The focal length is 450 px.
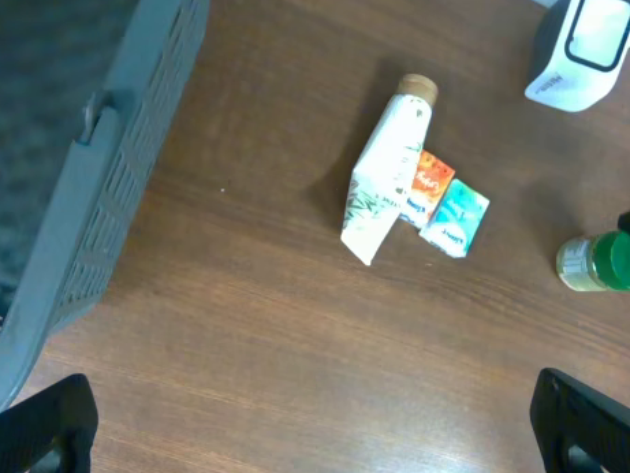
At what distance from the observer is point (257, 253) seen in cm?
47.0

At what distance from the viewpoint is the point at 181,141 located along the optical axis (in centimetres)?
47.0

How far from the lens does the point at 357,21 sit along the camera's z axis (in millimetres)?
535

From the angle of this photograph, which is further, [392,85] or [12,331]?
[392,85]

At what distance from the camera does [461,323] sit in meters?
0.506

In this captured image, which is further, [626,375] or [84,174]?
[626,375]

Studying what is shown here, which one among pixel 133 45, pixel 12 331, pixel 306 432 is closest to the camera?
pixel 12 331

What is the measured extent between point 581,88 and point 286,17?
0.363 m

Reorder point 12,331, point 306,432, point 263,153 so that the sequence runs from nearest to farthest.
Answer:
point 12,331 < point 306,432 < point 263,153

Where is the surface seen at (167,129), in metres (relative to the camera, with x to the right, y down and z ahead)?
(-0.149, -0.108, 0.448)

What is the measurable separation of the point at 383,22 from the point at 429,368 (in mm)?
414

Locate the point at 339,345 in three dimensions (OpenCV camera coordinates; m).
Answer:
(0.026, 0.116, 0.474)

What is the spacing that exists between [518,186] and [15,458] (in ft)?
1.877

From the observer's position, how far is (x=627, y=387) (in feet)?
1.771

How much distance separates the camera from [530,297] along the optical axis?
52.9 cm

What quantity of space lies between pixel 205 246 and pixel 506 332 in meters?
0.357

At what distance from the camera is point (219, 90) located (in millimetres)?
487

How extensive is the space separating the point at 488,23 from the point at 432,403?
47.9 centimetres

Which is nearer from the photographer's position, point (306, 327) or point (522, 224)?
point (306, 327)

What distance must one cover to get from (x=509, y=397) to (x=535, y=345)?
0.228ft

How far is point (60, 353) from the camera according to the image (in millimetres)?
418

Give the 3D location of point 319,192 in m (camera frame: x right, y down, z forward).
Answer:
(0.004, -0.049, 0.494)

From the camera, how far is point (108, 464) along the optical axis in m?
0.413
